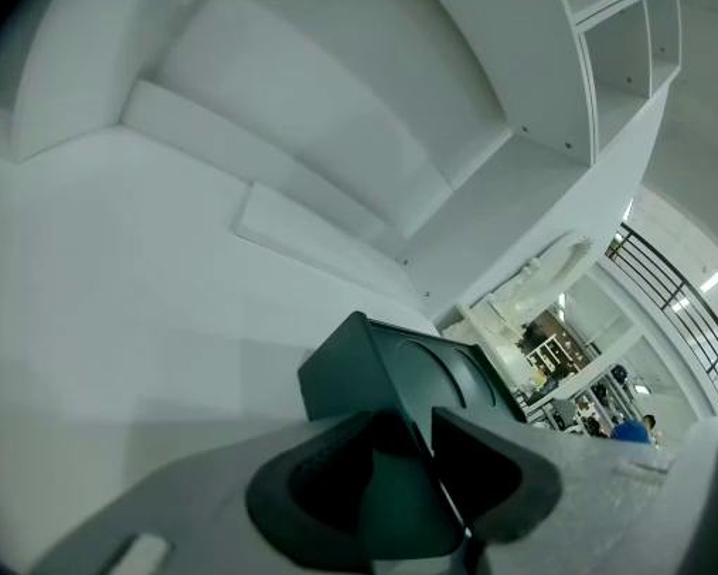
The box at (x=409, y=367) is how far from the camera? A rough figure will do. Answer in a sentence.
Answer:
The depth is 6 in.
Find the depth of the spot at pixel (x=230, y=308). A rough figure will do. Answer in a sentence.
Answer:
I'd estimate 7 in.
From the camera's point of view, is the spot at pixel (x=351, y=122) or the spot at pixel (x=412, y=390) farther away? Answer in a sentence.
Answer:
The spot at pixel (x=351, y=122) is deeper.
Check: the spot at pixel (x=524, y=238) nearer than 6 in to camera?
Answer:
no
Please tell me the depth of the spot at pixel (x=368, y=146) as seen from the camera. A rough figure will do. Answer in a sentence.
Answer:
It's about 16 in away.
